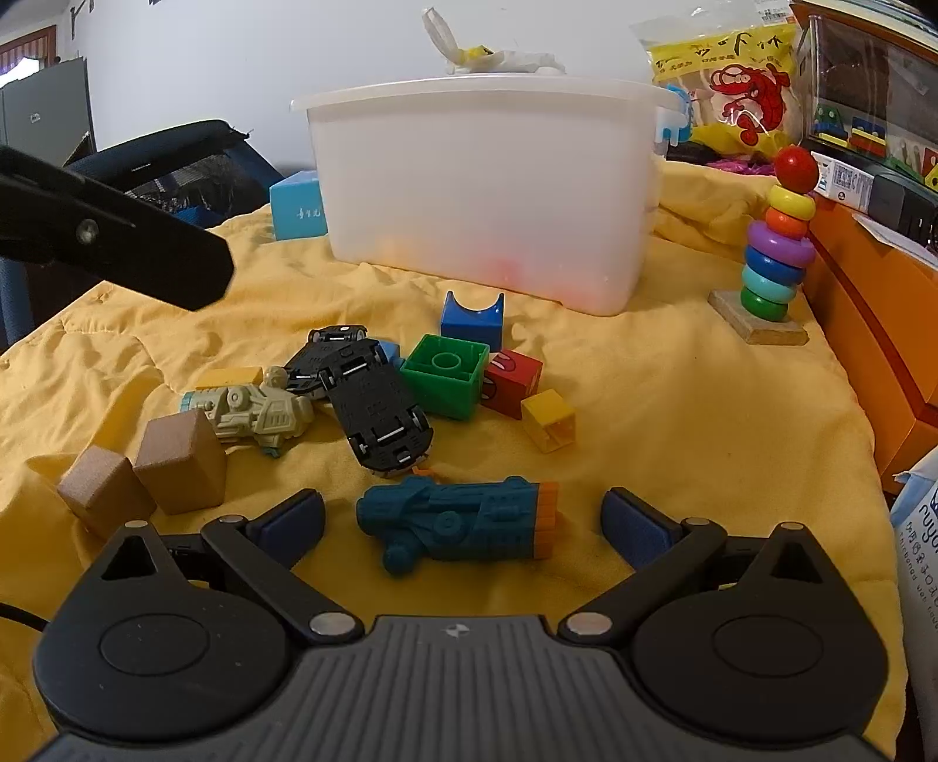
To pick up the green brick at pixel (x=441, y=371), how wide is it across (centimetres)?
Roughly 3.4 cm.
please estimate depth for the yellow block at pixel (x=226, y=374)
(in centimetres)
Roughly 19.6 cm.
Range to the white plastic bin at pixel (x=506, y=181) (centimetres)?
Roughly 23.4 cm.
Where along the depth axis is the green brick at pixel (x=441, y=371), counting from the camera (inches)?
Roughly 7.3 in.
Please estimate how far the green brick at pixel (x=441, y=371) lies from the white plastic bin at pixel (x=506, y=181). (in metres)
Roughly 0.130 m.
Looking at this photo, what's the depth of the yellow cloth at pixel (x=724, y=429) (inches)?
Roughly 6.6 in.
